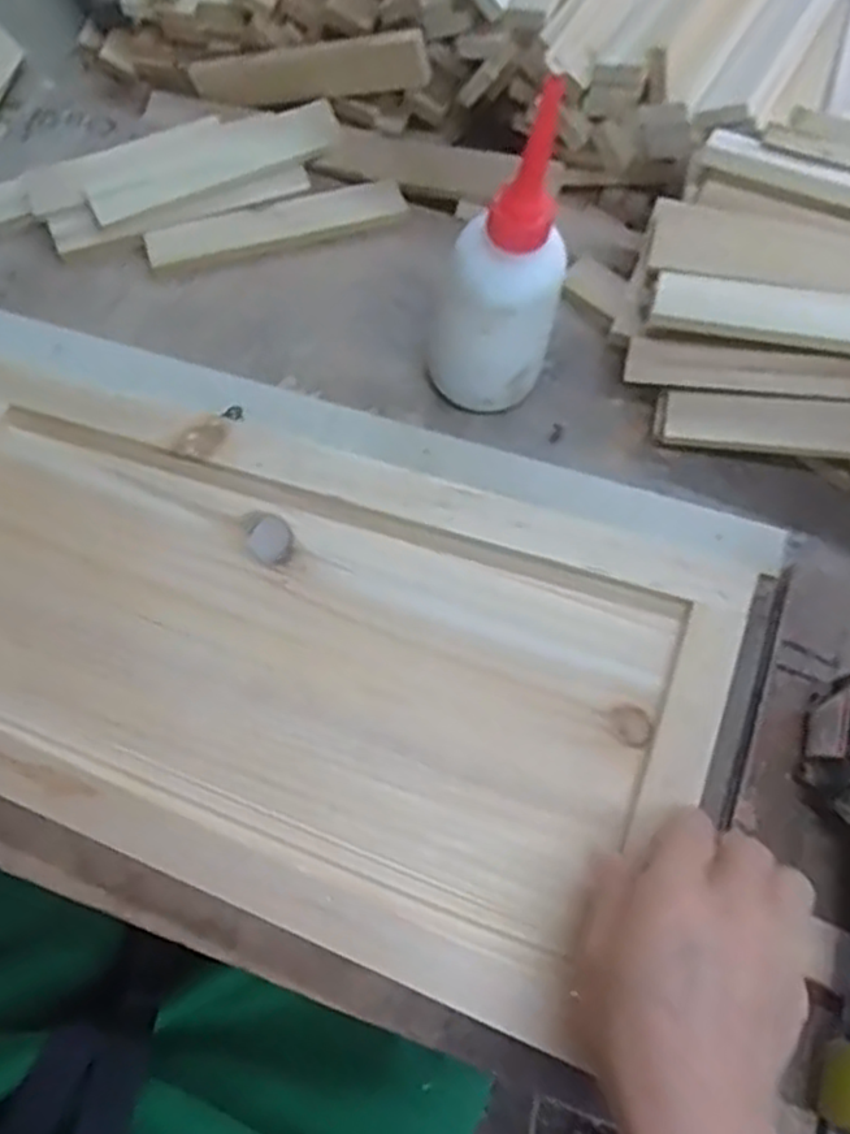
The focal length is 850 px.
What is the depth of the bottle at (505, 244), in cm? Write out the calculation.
Edges: (554, 76), (470, 413)
Real size ≈ 16.8 cm
Apparent size = sqrt((554 - 470)^2 + (413 - 76)^2) = 347 px
Distance from the camera = focal length * real size / apparent size = 850 * 16.8 / 347 = 41.2 cm
